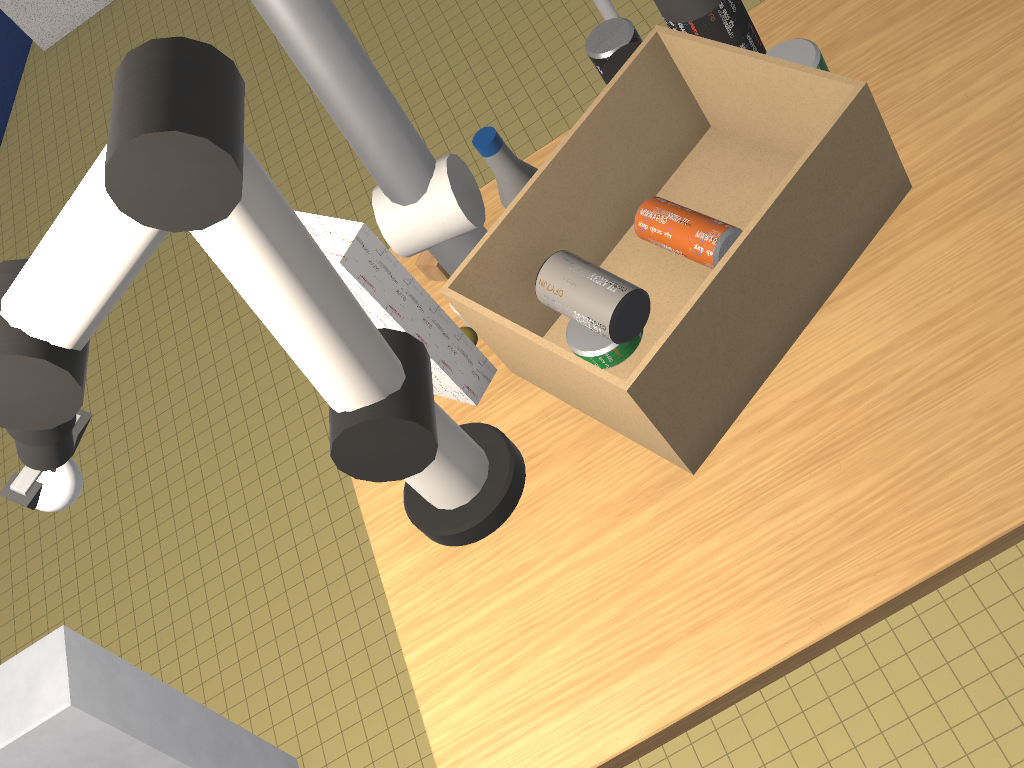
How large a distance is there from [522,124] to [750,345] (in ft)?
6.309

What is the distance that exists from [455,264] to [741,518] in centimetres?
47.4

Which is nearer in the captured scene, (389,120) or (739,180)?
(389,120)

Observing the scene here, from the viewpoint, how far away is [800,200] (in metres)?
1.424

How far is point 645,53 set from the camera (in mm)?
1622

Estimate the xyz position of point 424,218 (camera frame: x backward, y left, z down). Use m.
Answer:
(-1.599, 0.099, -0.186)

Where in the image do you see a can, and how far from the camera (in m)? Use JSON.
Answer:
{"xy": [592, 297], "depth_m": 1.540}

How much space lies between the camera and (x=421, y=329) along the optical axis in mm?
1585

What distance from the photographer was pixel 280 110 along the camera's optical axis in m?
3.808

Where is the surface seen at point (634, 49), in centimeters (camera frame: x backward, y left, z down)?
(-168.8, -14.6, -39.8)

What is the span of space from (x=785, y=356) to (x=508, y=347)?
301 mm

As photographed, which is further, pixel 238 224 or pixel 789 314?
pixel 789 314

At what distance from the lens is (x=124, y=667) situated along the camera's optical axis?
7.427 ft

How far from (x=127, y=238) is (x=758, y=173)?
0.778m

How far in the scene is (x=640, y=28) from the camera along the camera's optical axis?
10.714 ft

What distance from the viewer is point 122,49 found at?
14.511 ft

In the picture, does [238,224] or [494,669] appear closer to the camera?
[238,224]

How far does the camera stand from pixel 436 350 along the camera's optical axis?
161.0 cm
